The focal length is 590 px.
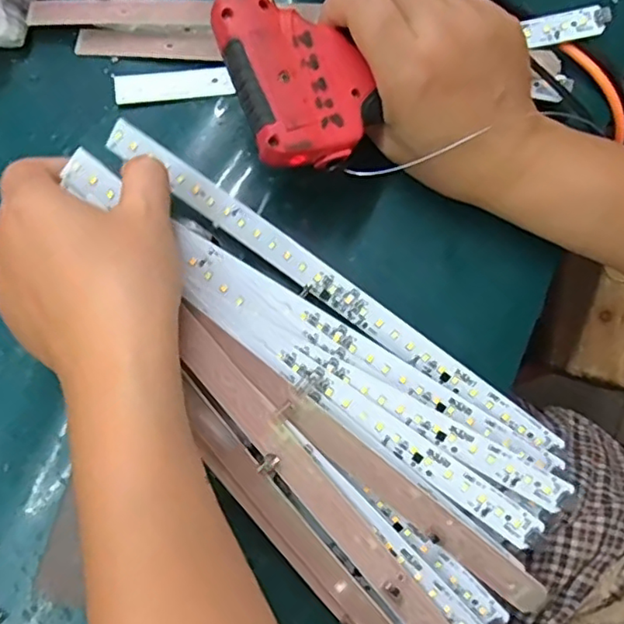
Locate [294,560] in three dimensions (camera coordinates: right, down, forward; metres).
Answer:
(-0.008, 0.116, 0.278)

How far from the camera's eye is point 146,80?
1.161 ft

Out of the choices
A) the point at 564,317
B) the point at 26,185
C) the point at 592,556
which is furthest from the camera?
the point at 564,317

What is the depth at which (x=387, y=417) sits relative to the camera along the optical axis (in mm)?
290

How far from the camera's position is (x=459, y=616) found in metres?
0.279

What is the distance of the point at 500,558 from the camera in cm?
28.2

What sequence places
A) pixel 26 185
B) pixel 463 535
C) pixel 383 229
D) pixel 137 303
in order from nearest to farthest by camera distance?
pixel 137 303 → pixel 26 185 → pixel 463 535 → pixel 383 229

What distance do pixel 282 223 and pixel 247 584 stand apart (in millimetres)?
191

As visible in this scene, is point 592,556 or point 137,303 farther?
point 592,556

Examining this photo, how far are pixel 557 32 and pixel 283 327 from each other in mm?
234

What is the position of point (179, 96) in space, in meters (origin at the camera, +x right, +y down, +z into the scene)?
(-0.078, -0.128, 0.351)

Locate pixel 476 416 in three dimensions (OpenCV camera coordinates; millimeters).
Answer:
(83, 53, 301)

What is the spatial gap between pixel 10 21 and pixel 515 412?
36.0cm

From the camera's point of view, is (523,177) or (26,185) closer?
(26,185)

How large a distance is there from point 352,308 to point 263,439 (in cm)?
8.5

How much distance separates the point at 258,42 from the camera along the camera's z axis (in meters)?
0.280

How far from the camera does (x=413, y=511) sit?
282 millimetres

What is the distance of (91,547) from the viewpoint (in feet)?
0.678

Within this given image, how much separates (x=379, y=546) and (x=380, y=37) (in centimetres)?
23.6

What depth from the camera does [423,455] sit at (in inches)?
11.37

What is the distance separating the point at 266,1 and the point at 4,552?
0.299 metres

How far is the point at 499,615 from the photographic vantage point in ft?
0.934

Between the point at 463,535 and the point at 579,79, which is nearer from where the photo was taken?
the point at 463,535
